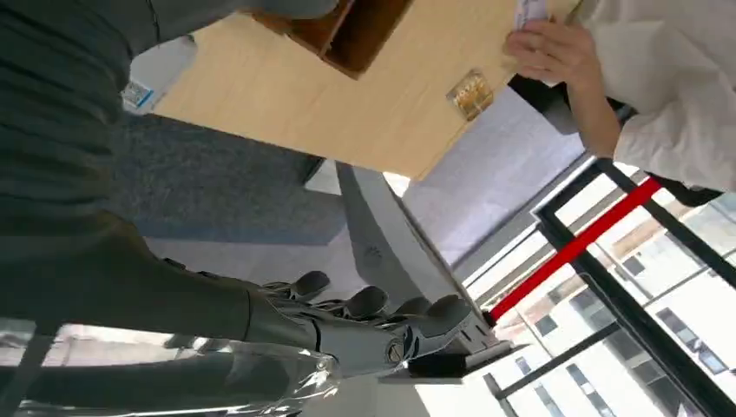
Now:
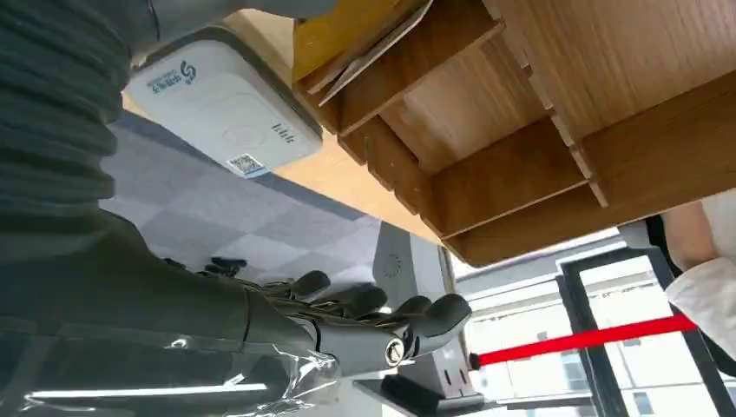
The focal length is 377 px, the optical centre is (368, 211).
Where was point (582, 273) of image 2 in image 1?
[557, 213]
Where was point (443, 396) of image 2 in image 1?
[468, 353]
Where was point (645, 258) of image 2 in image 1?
[604, 176]
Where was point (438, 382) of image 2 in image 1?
[459, 343]
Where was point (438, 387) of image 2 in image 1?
[461, 348]
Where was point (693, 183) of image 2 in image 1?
out of view
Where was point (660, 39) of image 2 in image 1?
out of view
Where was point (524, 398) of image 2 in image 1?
[560, 352]
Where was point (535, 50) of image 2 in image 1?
out of view
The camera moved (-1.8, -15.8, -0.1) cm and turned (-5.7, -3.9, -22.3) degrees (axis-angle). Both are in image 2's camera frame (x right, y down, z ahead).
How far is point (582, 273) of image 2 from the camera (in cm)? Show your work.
Same point in image 1: (557, 213)
Lens distortion: small
Corrected for the turn = (557, 213) rotated by (5.7, 3.9, 22.3) degrees = (580, 255)
Disparity in y = 255 − 273 = -18 px
Pixels from centre = 255 − 211 = 44 px
Depth = (focal length × move down − pixels from centre × move ahead) / disparity = (377 × (-15.8) − 44 × (-0.1)) / (-18) = (-5956.6 − (-4.4)) / (-18) = -5952.2 / (-18) = 330.7 cm
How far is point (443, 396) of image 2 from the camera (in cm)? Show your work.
Same point in image 1: (468, 353)
Lens distortion: small
Corrected for the turn = (468, 353) rotated by (5.7, 3.9, 22.3) degrees = (438, 345)
Disparity in y = 345 − 396 = -51 px
Pixels from centre = 345 − 211 = 134 px
Depth = (focal length × move down − pixels from centre × move ahead) / disparity = (377 × (-15.8) − 134 × (-0.1)) / (-51) = (-5956.6 − (-13.4)) / (-51) = -5943.2 / (-51) = 116.5 cm
